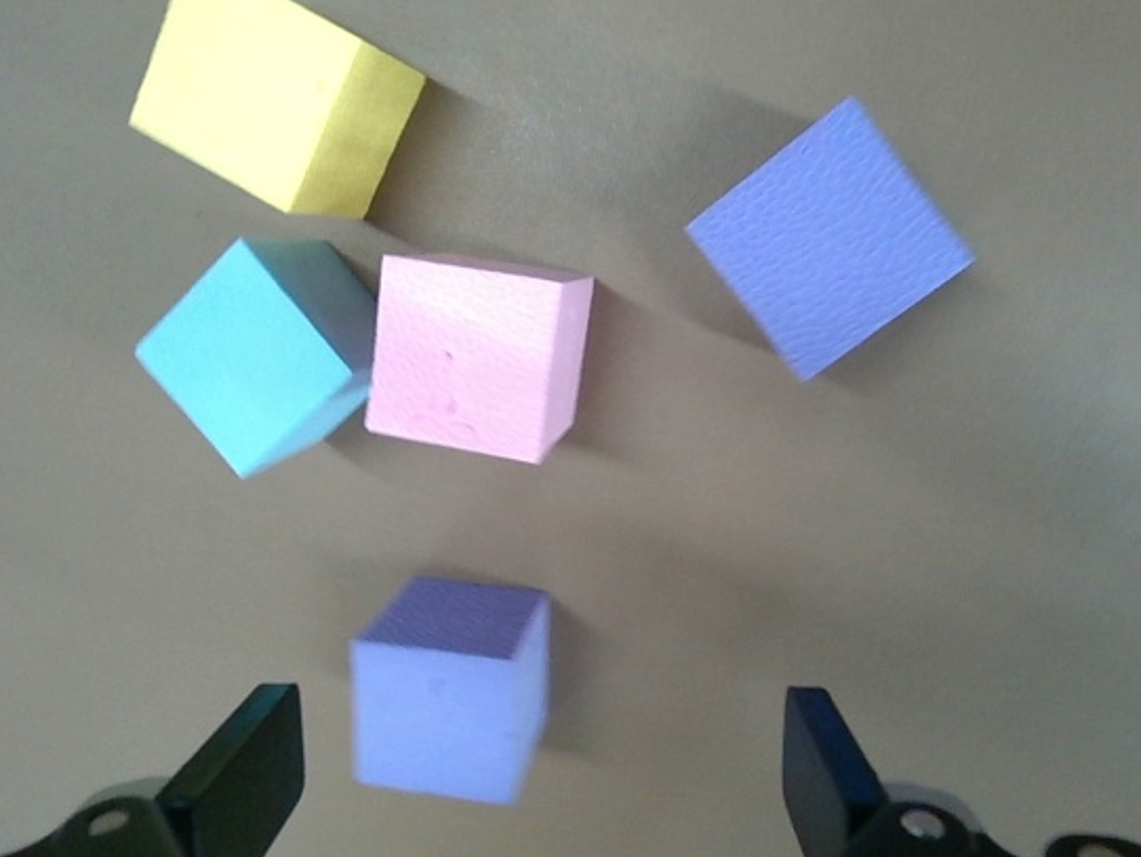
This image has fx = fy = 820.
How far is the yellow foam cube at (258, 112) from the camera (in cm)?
26.0
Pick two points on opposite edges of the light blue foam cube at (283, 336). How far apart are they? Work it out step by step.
Actual span ≈ 8.2 cm
Opposite edges: (190, 418), (355, 274)
Span in the image = √((355 − 190)² + (418 − 274)²) = 219 px
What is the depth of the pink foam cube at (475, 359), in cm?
26.5
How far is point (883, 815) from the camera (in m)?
0.11
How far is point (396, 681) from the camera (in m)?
0.29
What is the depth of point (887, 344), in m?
0.30
